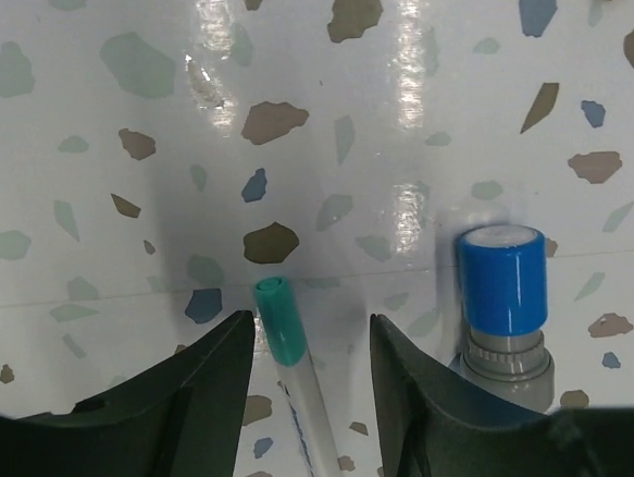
Input: How far does point x=169, y=414 lie from the point of view of this shot, in inches? No need to be exact. Leave out the unit.
Output: 3
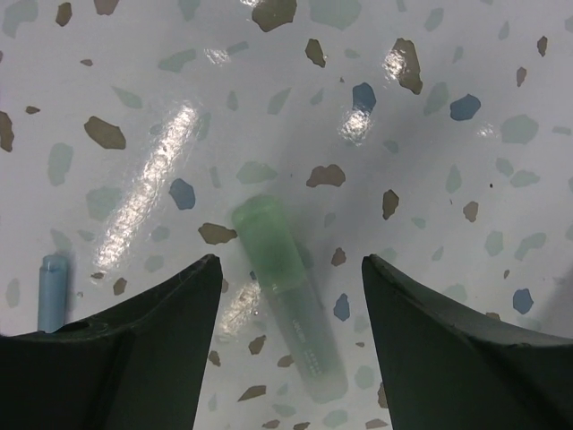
Input: How far does point x=152, y=367 lie from the point of view of this shot, in inches? No need to be exact. Leave out the unit.
Output: 3
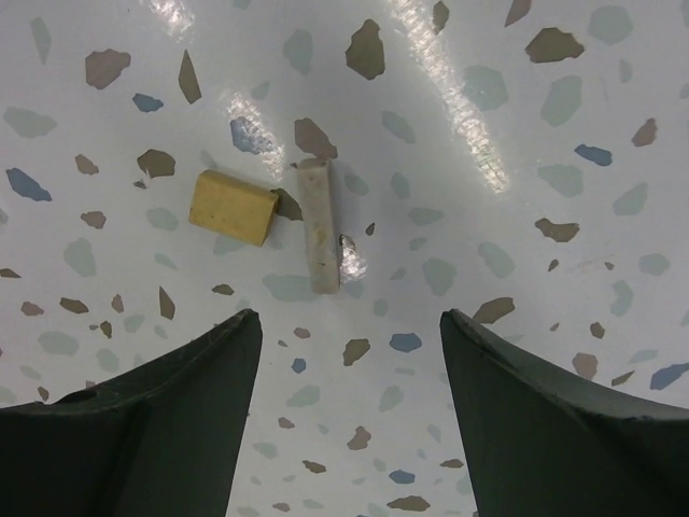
Input: How far does point x=567, y=295 lie from the point of view of this shot, in inches? No need to be exact. Leave out the unit.
Output: 8
